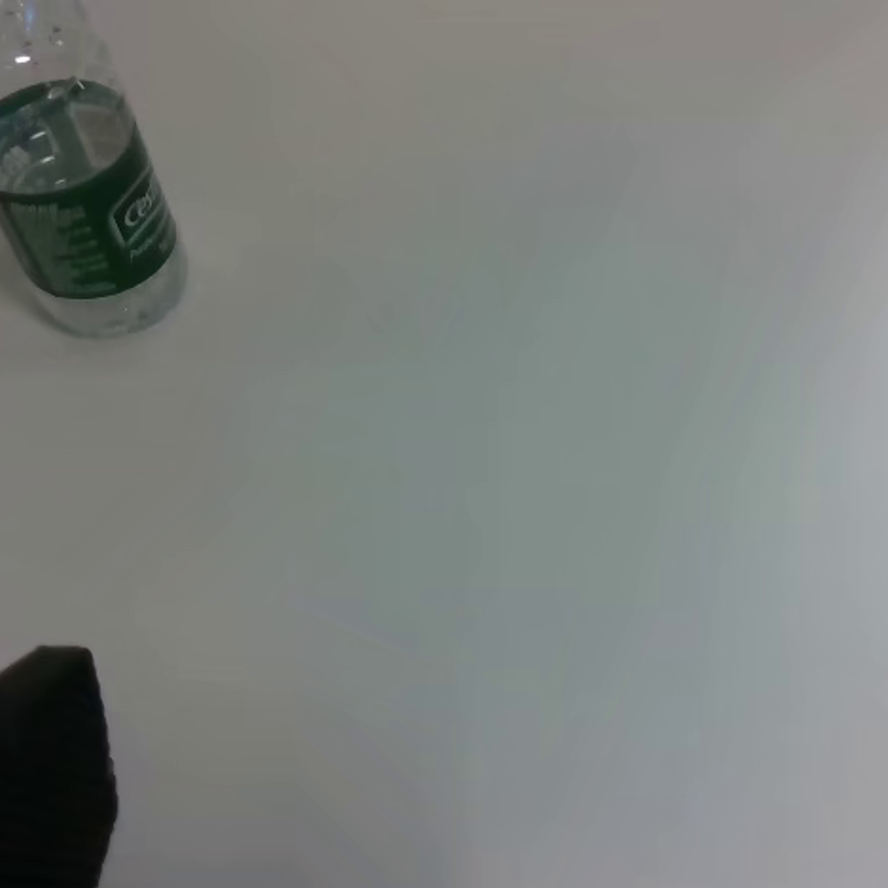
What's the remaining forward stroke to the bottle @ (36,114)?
Around 28.9 centimetres forward.
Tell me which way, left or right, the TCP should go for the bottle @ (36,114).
My answer: left.
